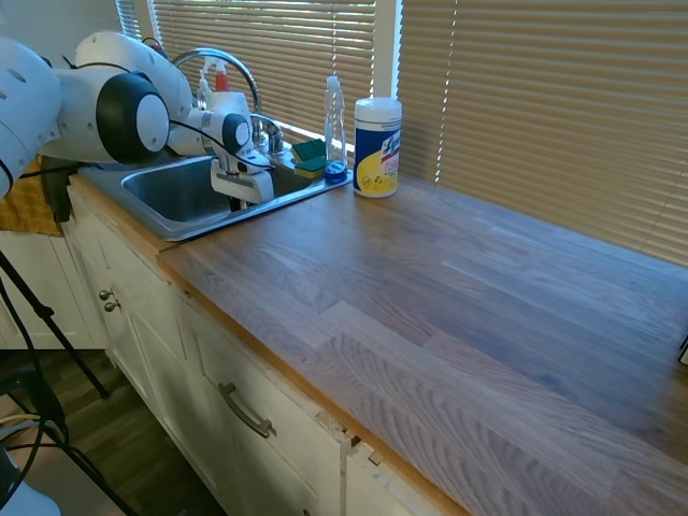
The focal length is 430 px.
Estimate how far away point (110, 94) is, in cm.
47.6
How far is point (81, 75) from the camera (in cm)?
49.1
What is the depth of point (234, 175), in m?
1.01
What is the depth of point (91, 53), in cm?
54.5
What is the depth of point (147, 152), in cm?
51.5
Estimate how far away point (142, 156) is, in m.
0.51
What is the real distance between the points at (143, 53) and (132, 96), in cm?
13.1
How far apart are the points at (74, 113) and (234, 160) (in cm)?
50.7
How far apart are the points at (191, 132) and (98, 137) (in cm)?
40.6
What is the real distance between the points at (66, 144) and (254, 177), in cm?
49.4
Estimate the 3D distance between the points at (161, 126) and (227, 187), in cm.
55.8
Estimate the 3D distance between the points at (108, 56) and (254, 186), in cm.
47.5
